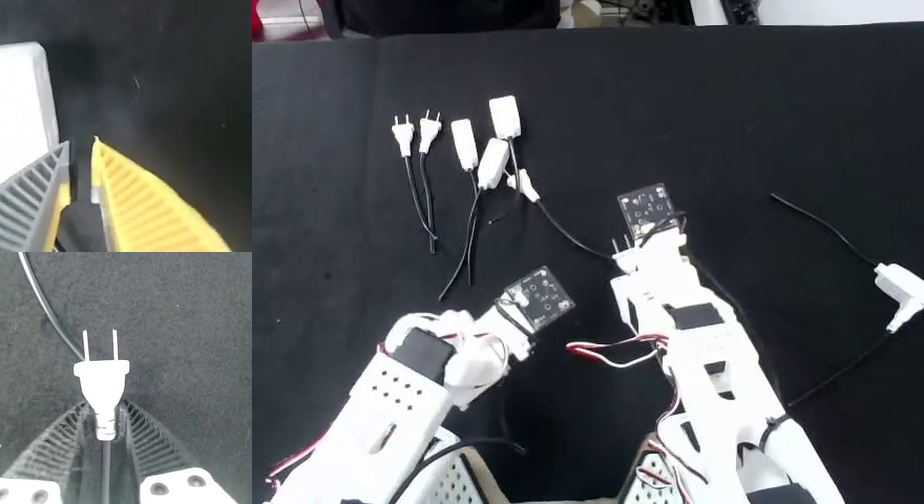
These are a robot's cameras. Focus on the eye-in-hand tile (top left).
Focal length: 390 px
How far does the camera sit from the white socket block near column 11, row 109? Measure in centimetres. 12.1 centimetres
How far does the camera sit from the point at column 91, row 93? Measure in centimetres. 15.0 centimetres
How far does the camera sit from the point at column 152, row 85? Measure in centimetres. 14.7 centimetres
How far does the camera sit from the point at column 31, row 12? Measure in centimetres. 14.1 centimetres
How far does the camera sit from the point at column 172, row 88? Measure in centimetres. 14.8 centimetres
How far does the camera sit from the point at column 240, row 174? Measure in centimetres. 15.7 centimetres
